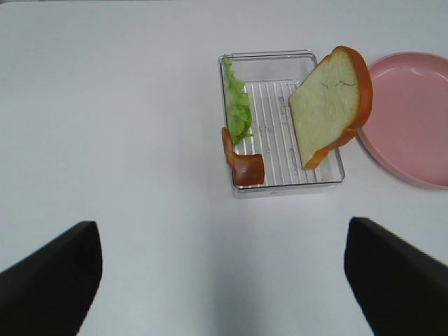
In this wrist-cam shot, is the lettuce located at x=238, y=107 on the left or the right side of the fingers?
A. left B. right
B. right
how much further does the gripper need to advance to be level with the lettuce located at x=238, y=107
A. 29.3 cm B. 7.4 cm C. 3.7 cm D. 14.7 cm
A. 29.3 cm
